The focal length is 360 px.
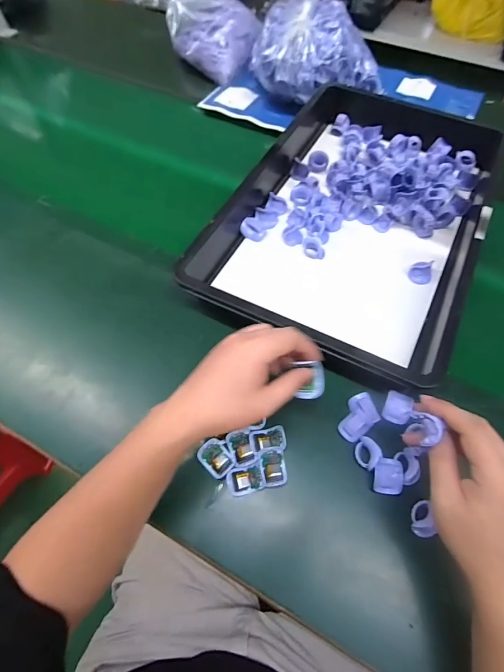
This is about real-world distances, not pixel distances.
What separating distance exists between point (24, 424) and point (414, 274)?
2.328 feet

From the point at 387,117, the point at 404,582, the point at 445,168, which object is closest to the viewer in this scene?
the point at 404,582

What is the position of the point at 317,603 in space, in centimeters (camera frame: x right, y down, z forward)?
(8.8, 35.0, 47.7)

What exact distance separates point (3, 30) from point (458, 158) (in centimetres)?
122.9

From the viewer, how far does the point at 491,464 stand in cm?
27.9

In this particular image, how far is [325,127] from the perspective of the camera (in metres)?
0.731

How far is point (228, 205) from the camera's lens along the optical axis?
0.549 metres

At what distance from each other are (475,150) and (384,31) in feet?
6.807

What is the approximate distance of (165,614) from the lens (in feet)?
1.707

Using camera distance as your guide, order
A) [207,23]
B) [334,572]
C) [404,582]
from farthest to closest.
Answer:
1. [207,23]
2. [334,572]
3. [404,582]

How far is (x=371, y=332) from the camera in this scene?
0.522m

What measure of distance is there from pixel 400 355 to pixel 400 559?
0.249 m

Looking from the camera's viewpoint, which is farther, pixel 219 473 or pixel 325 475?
pixel 325 475

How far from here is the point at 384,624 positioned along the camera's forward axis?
420 mm

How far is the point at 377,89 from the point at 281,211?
43.7 cm

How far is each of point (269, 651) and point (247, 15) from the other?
4.036 ft

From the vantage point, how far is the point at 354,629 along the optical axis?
43.9 centimetres

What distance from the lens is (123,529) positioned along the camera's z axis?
1.140ft

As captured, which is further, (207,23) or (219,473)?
(207,23)

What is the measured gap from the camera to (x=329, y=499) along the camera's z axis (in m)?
0.505

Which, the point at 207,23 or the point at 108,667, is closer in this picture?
the point at 108,667

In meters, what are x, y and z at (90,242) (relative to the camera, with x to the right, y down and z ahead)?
(-0.285, -0.168, 0.664)

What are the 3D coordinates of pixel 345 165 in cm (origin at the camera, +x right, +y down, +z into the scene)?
(17.4, -31.5, 64.7)
